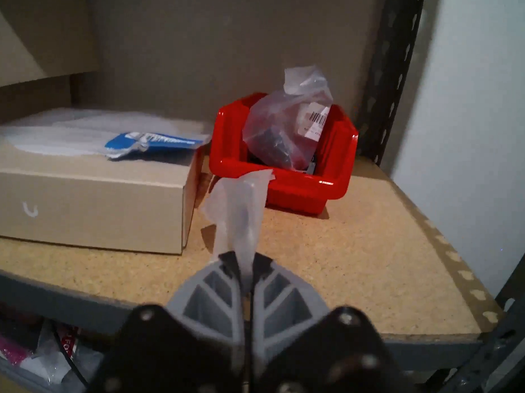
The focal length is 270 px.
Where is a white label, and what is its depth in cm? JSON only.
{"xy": [313, 114], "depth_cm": 21.0}
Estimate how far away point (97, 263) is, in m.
0.148
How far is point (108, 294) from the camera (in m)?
0.130
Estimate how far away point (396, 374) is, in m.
0.055
